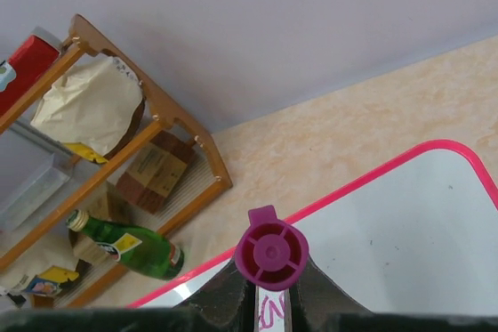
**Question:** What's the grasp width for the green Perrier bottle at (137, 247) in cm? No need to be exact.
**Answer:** 5

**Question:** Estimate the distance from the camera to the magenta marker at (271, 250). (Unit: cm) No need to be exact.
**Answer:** 8

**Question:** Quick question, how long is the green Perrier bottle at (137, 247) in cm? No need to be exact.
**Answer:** 19

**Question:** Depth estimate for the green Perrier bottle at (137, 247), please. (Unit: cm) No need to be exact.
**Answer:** 52

